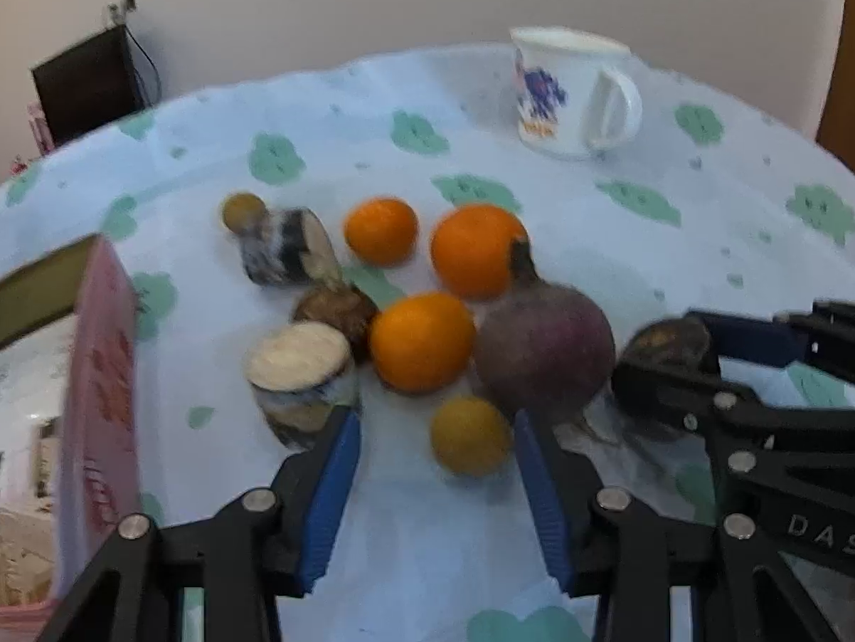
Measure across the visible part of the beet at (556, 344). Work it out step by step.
Actual span ≈ 4.8 cm
Opposite edges: (483, 314), (612, 368)
Apparent span = √((612 - 483)² + (368 - 314)²) = 140 px
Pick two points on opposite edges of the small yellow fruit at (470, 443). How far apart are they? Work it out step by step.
Actual span ≈ 2.7 cm
Opposite edges: (470, 395), (470, 477)
Apparent span = 477 - 395 = 82 px
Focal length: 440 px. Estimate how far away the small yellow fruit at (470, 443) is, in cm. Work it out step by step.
Distance from the camera = focal length × actual span / apparent span = 440 × 2.7 / 82 = 14.5 cm
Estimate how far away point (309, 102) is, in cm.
33.5
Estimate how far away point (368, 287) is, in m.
0.213
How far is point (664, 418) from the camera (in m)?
0.121
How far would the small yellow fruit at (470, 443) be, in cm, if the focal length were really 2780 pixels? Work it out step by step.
Distance from the camera = focal length × actual span / apparent span = 2780 × 2.7 / 82 = 91.5 cm
